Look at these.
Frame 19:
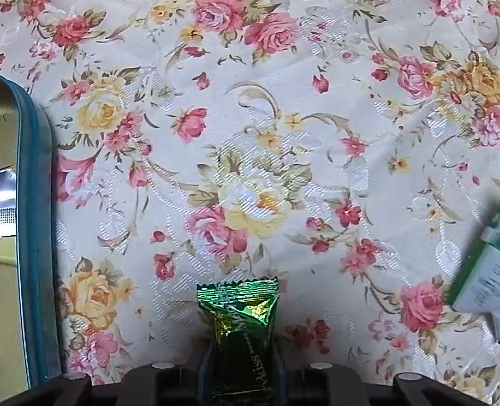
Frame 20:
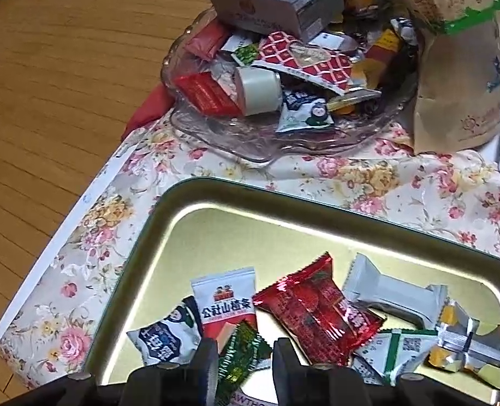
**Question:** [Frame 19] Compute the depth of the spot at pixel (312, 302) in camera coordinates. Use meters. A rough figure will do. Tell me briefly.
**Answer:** Somewhere near 0.16 metres.

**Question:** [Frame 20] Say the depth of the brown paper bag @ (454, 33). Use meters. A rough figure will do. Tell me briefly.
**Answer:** 0.27 metres from the camera.

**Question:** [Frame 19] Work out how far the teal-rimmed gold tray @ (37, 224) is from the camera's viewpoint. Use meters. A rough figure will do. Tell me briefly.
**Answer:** Estimated at 0.15 metres.

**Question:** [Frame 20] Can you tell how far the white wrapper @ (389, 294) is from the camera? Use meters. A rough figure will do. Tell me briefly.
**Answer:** I'd estimate 0.27 metres.

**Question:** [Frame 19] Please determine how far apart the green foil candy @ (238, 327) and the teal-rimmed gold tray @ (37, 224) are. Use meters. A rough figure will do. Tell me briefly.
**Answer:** I'd say 0.09 metres.

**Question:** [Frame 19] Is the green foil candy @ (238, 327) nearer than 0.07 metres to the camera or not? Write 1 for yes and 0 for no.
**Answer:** 0

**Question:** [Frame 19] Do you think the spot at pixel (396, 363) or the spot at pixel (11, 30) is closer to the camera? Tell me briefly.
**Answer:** The spot at pixel (396, 363) is nearer.

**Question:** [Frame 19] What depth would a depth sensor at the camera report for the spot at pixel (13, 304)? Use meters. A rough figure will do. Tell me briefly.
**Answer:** It's about 0.16 metres away.

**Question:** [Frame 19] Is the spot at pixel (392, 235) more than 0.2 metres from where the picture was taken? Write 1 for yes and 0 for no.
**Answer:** 0

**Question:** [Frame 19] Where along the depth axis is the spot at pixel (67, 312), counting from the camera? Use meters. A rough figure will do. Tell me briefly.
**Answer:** 0.16 metres or so.

